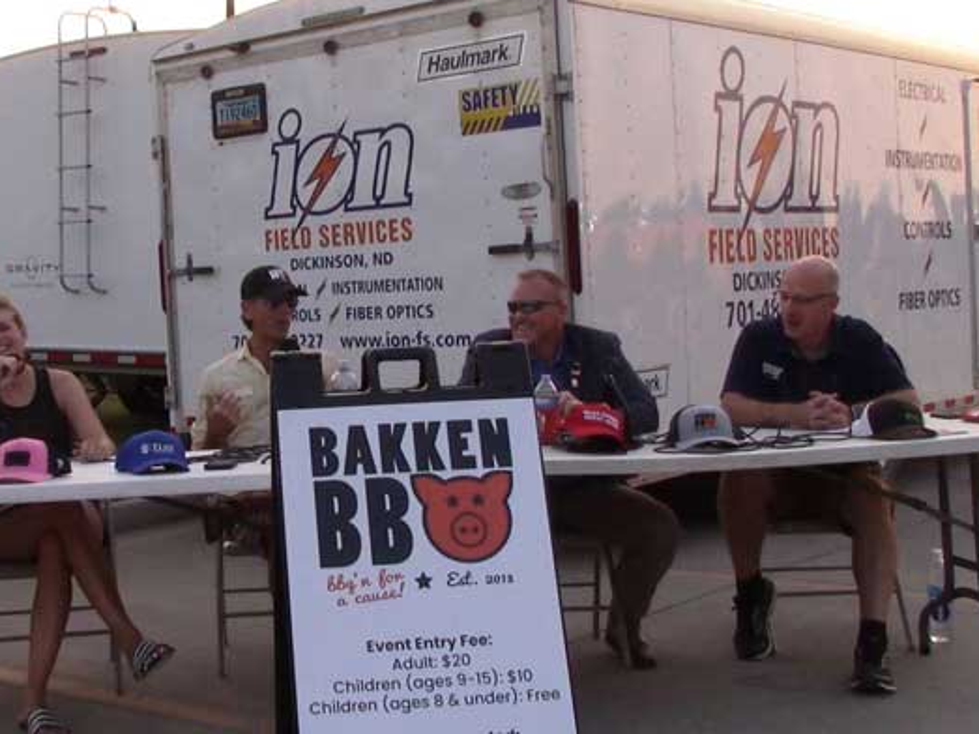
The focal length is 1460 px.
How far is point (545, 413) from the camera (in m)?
4.617
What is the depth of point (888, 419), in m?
4.551
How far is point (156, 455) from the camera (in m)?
4.184
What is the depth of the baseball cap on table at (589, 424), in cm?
433.6
